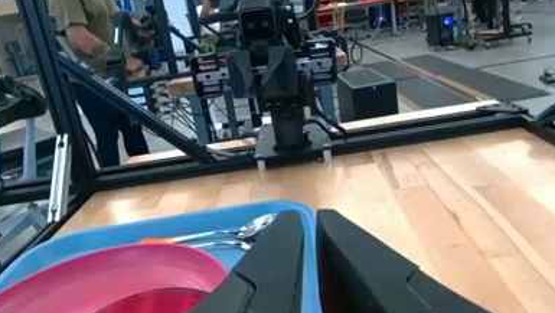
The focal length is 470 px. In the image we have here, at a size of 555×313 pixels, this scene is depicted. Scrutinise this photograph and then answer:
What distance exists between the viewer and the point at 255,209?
0.585m

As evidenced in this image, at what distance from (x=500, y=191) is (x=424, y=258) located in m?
0.185

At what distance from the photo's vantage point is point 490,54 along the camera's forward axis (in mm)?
4855

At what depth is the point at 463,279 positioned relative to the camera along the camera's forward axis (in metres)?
0.419

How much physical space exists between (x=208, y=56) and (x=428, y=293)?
1.836ft

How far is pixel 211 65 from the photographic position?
602 millimetres

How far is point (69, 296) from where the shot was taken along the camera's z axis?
44.4cm

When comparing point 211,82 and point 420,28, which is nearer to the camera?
point 211,82

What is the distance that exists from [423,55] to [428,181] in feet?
15.523

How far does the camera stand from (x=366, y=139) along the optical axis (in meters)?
0.820

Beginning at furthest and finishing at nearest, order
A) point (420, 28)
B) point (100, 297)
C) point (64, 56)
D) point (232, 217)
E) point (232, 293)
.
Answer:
point (420, 28)
point (64, 56)
point (232, 217)
point (100, 297)
point (232, 293)

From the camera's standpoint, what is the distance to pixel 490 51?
496.5cm

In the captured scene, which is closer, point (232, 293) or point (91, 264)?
point (232, 293)

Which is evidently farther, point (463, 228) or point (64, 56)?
point (64, 56)

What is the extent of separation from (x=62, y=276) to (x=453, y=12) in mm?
5465

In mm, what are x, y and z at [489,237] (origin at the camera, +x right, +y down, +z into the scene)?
(217, 83, 479)

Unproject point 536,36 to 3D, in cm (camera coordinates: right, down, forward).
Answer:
(286.5, -132.0, 519.5)

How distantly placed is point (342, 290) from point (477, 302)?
0.348 meters

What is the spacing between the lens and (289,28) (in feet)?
1.997

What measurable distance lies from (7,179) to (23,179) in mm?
41

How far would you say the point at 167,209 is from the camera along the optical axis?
2.294 ft

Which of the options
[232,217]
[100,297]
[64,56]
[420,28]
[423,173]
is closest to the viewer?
[100,297]

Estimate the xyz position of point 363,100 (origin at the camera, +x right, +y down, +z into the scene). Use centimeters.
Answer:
(55.2, -35.9, 300.2)
